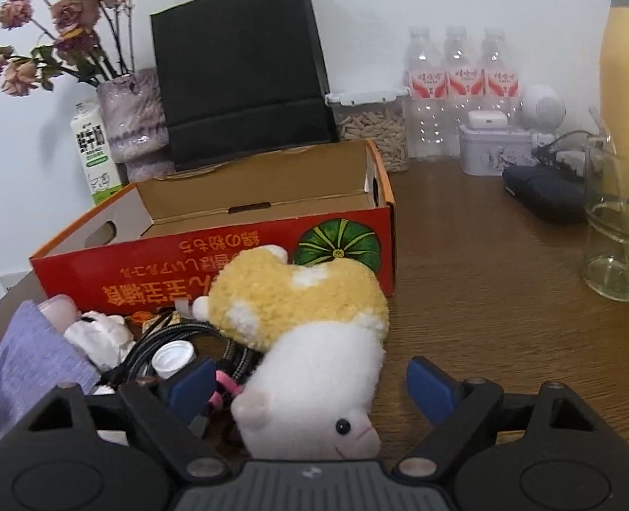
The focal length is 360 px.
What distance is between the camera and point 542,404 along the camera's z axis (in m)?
0.07

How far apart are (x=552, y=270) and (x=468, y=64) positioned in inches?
15.27

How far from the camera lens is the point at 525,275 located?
0.820ft

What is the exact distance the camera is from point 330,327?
16.1cm

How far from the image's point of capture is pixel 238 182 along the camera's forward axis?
1.492 feet

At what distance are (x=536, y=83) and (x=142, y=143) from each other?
67.4cm

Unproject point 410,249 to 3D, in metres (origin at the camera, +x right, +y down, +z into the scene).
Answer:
(0.084, -0.006, 0.312)

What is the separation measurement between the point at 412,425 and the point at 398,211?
26.5 cm

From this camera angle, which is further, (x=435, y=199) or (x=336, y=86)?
(x=336, y=86)

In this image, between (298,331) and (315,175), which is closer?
(298,331)

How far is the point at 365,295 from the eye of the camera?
17.8 cm

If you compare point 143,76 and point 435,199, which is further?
point 143,76

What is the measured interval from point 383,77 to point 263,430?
0.56 metres

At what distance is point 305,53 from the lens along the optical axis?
43.7cm

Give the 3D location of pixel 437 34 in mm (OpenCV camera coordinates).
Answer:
(195, -356, 477)

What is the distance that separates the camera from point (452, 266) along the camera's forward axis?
10.95 inches

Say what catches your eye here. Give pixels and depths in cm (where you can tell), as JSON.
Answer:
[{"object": "tin", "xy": [492, 148], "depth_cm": 44.4}, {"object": "dark case", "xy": [541, 197], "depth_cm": 32.0}, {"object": "glass", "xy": [623, 226]}, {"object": "milk carton", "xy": [94, 153], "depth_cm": 57.1}, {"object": "black paper bag", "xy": [239, 65], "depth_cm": 46.3}, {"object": "plush toy", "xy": [312, 362], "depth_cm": 14.6}]

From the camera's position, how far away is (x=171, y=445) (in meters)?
0.06
